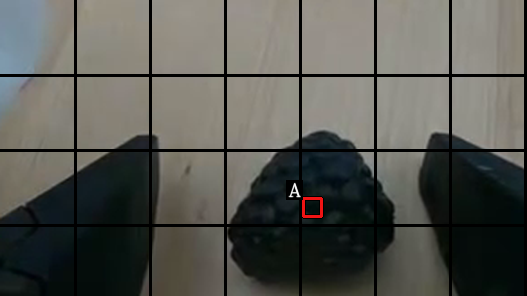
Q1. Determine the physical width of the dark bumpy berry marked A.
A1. 28 mm

